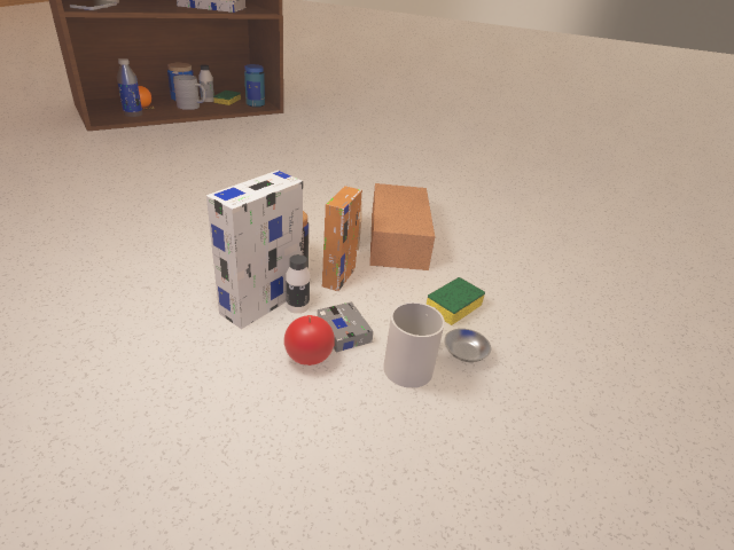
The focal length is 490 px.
Distance from camera to the box at [341, 237] minus distance to the point at [231, 233]: what is it? Answer in m. Digits only.
Answer:
0.148
What distance is the bottle at [297, 284] from the camera at? Answer in m. Digits only.
Answer:
0.855
Which is closer: the point at [40, 103], the point at [349, 194]?
Answer:
point at [349, 194]
Find out if the point at [452, 313] is farther than 0.7 m from the camera
Write 1 for yes and 0 for no.
Answer:
1
how far away is the bottle at [297, 284] from the box at [341, 237]
Answer in m. Digits only.
Answer:
0.117
